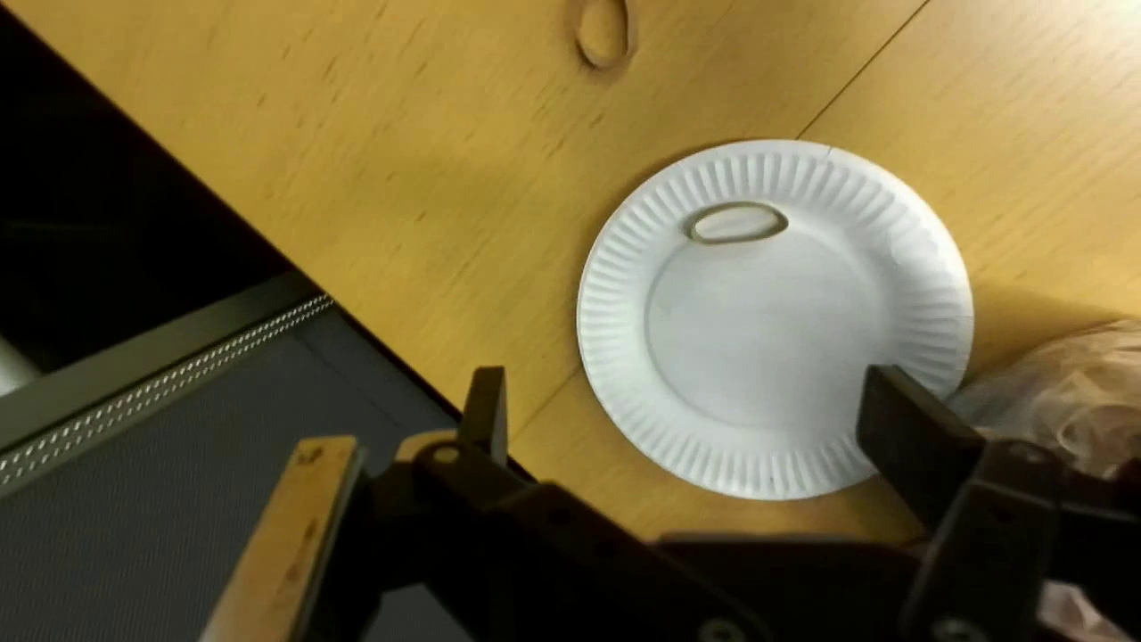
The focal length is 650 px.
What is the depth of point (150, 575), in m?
0.388
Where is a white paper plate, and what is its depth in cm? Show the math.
Position in the image: (767, 331)
Opposite edges: (640, 451), (900, 180)
Size in the image = √((900 − 640)² + (451 − 180)²) = 376 px
Physical size ≈ 23.3 cm
Depth = focal length × physical size / size in the image = 650 × 23.3 / 376 = 40.3 cm
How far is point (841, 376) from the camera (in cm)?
40.5
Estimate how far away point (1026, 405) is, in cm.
28.5
